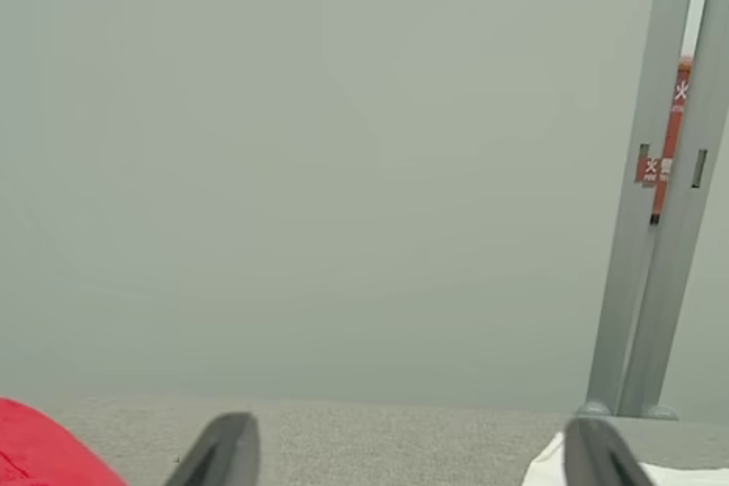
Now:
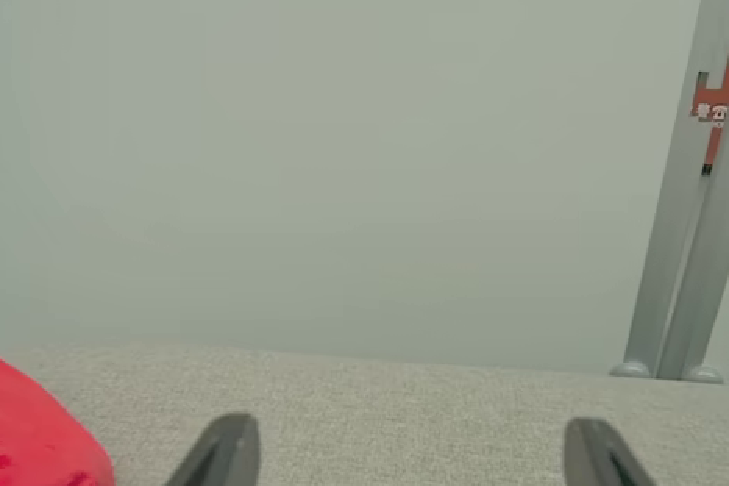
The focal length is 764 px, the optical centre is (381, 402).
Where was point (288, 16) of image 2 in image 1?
[273, 98]
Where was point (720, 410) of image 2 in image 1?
[655, 440]
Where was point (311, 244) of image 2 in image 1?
[296, 300]
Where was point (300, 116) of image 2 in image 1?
[285, 185]
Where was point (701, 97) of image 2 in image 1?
[644, 166]
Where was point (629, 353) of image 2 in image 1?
[591, 395]
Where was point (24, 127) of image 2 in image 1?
[31, 197]
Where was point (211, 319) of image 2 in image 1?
[204, 370]
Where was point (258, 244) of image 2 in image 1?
[247, 300]
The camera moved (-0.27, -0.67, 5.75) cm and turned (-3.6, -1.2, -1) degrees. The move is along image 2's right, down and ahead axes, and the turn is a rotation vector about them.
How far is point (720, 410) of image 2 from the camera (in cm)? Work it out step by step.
Match in image 1: (655, 440)
Lens distortion: small
With the camera's turn undone = (655, 440) rotated by (3.6, 1.2, 1) degrees = (673, 397)
Disparity in x = 673 - 720 = -47 px
Pixels from centre = 673 - 381 = 292 px
Depth = (focal length · move right - pixels from centre · move ahead) / disparity = (764 · (-0.27) - 292 · 5.75) / (-47) = (-206.28 - 1679) / (-47) = -1885.28 / (-47) = 40.1 cm
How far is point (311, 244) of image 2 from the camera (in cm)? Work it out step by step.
Match in image 1: (296, 300)
Lens distortion: small
With the camera's turn undone = (296, 300) rotated by (3.6, 1.2, 1) degrees = (314, 250)
Disparity in y = 250 - 244 = 6 px, too small to triangulate
Estimated depth ≈ 70.4 cm
